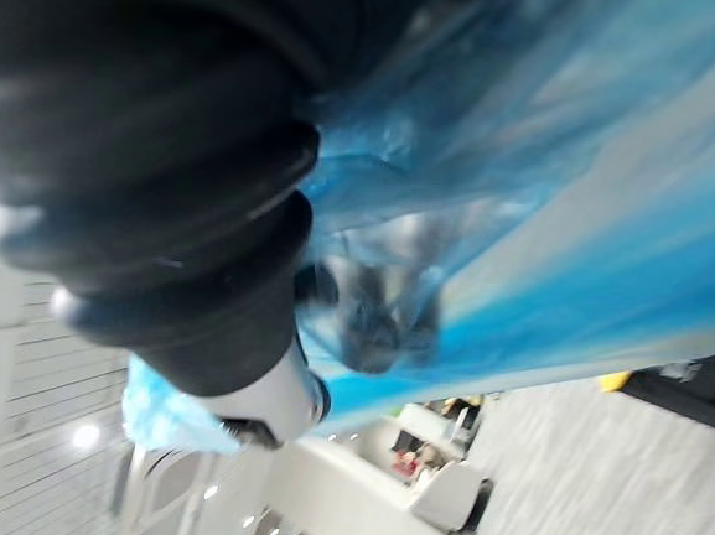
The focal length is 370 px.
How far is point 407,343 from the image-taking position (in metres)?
0.183

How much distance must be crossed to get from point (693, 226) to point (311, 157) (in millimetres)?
129

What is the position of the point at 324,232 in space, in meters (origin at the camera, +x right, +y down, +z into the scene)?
(-0.009, -0.009, 0.100)

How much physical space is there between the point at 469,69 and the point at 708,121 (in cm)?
7.3

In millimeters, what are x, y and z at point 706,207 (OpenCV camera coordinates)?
(105, -18, 117)

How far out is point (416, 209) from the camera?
0.098m

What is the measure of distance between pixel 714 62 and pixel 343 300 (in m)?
0.109

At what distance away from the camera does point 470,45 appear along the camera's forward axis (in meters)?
0.076

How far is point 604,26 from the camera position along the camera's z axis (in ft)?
0.287

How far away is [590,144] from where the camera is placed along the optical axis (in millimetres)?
110

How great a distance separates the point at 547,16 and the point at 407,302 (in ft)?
0.243

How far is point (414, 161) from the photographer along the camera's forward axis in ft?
0.295

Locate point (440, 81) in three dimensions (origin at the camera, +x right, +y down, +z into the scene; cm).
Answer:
(1.7, -3.8, 7.9)

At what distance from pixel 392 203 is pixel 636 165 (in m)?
0.072

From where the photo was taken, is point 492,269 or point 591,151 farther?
point 492,269

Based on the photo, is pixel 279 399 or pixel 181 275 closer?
pixel 181 275

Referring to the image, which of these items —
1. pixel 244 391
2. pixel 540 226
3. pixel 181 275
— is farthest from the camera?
pixel 540 226

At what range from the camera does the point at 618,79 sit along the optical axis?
0.313 feet

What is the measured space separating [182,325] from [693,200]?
0.146 m

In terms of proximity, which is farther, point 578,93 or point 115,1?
point 578,93

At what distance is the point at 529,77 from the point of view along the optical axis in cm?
8.6

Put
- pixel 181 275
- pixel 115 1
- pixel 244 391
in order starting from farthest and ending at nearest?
pixel 244 391 > pixel 181 275 > pixel 115 1

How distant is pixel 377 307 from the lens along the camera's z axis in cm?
11.3
